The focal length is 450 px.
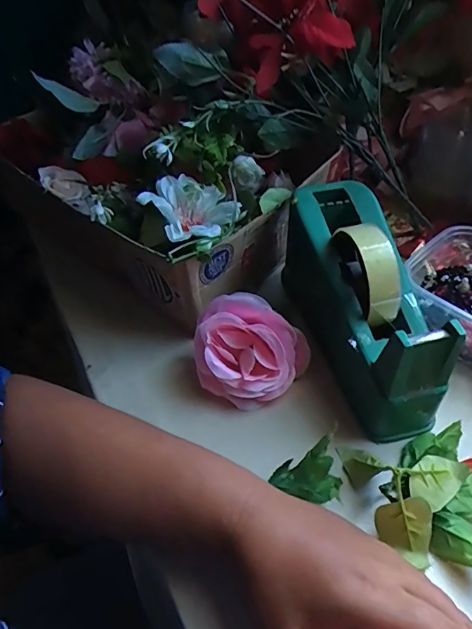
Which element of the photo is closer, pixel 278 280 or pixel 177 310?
pixel 177 310

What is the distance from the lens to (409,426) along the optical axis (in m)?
0.336

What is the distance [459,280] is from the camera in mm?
390

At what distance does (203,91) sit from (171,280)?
18.7cm

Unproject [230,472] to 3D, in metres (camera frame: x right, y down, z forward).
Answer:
(-0.004, 0.098, 0.278)

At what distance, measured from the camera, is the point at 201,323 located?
373mm

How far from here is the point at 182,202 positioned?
1.385 ft

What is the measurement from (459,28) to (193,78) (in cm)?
28.6

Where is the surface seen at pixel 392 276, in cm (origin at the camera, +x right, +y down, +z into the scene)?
(11.4, -2.8, 32.8)

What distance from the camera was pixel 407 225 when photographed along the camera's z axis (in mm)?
526

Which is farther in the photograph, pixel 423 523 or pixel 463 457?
pixel 463 457

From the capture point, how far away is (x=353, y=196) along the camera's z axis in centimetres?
40.0

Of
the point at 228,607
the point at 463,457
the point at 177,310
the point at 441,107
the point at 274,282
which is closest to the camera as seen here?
the point at 228,607

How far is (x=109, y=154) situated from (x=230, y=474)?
389 millimetres

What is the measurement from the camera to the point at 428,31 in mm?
530

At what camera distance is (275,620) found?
23.2 centimetres

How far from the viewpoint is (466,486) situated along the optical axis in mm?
303

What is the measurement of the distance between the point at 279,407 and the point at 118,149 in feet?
1.111

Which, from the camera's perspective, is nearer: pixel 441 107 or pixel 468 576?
pixel 468 576

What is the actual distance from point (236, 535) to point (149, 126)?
17.01 inches

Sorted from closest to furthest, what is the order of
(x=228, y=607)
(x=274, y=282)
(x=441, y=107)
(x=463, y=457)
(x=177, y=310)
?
(x=228, y=607)
(x=463, y=457)
(x=177, y=310)
(x=274, y=282)
(x=441, y=107)

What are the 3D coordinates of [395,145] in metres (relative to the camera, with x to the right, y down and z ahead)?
(0.199, -0.209, 0.562)

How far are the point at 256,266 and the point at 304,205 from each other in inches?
3.26
